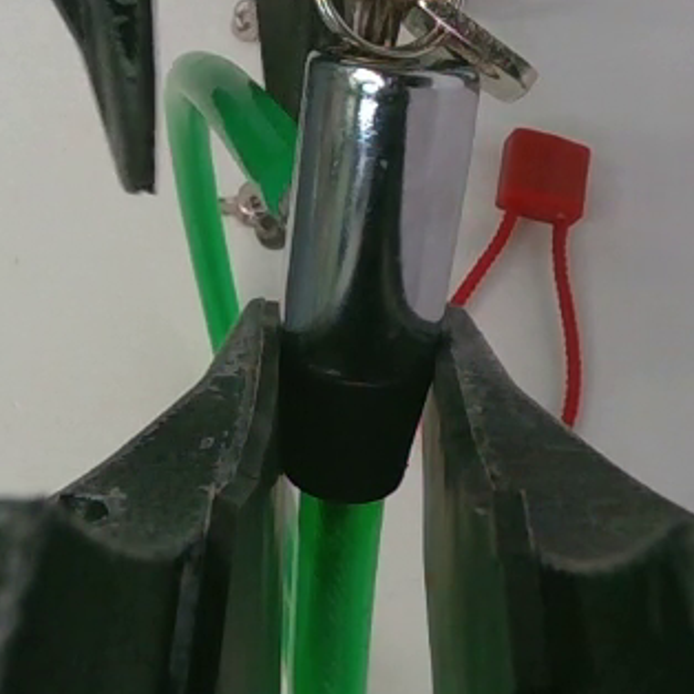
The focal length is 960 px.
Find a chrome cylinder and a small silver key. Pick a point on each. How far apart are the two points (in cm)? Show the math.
Chrome cylinder: at (390, 118), depth ~ 11.0 cm
Small silver key: at (500, 65), depth ~ 11.6 cm
Offset in the image plane ~ 1.5 cm
Depth offset = 11.6 - 11.0 = 0.6 cm
Straight-line distance = sqrt(offset in the image plane**2 + depth offset**2) = sqrt(1.5**2 + 0.6**2) = 1.6 cm
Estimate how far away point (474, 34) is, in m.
0.12
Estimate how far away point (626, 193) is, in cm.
40.2
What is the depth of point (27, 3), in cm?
38.2
